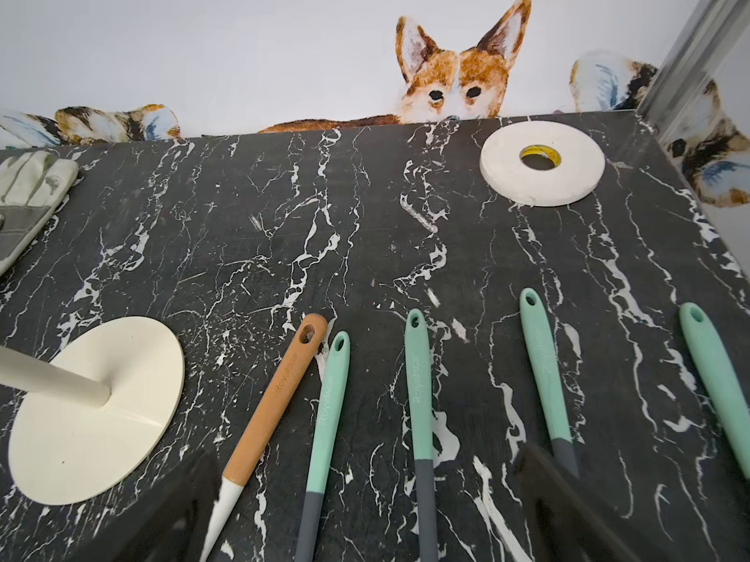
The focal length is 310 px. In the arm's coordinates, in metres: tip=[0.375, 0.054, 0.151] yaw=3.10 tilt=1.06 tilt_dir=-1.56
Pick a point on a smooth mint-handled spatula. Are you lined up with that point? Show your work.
Smooth mint-handled spatula: pixel (416, 329)
Going straight down, the gripper lands at: (389, 491)
Error right in the picture ≈ 0.027 m
Error up in the picture ≈ 0.102 m
Picture right, in the arm's axes = (cos(yaw), sin(yaw)) = (cos(3.10), sin(3.10)) = (-0.999, 0.042)
Picture up, in the arm's axes = (-sin(yaw), cos(yaw)) = (-0.042, -0.999)
Move = error right × picture right + error up × picture up = 0.027 × (-0.999, 0.042) + 0.102 × (-0.042, -0.999) = (-0.031, -0.101) m
Goal = tip + move = (0.375, 0.054) + (-0.031, -0.101) = (0.344, -0.047) m
Length of the move = √((-0.031)² + (-0.101)²) = 0.106 m
Lined up (within 0.02 m)? 0.106 ≥ 0.02, so no
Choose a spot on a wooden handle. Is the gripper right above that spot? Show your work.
Wooden handle: pixel (311, 332)
Going straight down, the gripper lands at: (389, 491)
Error right in the picture ≈ -0.061 m
Error up in the picture ≈ 0.106 m
Picture right, in the arm's axes = (cos(yaw), sin(yaw)) = (cos(3.10), sin(3.10)) = (-0.999, 0.042)
Picture up, in the arm's axes = (-sin(yaw), cos(yaw)) = (-0.042, -0.999)
Move = error right × picture right + error up × picture up = -0.061 × (-0.999, 0.042) + 0.106 × (-0.042, -0.999) = (0.056, -0.108) m
Goal = tip + move = (0.375, 0.054) + (0.056, -0.108) = (0.431, -0.054) m
Length of the move = √(0.056² + (-0.108)²) = 0.122 m
Lined up (within 0.02 m)? 0.122 ≥ 0.02, so no
